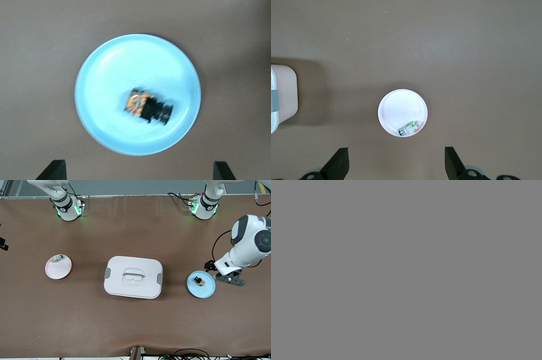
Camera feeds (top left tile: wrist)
Question: Left of the end effector or right of it, where's the blue plate at (102, 68)?
Answer: left

Question: How far are the gripper fingertips from the orange switch at (147, 107) in metres? Leave out the unit.
Answer: 0.197

Question: Tool tip moves 0.11 m along its heading. Still short of the blue plate at (102, 68) afterwards? Return a boolean.
Answer: True

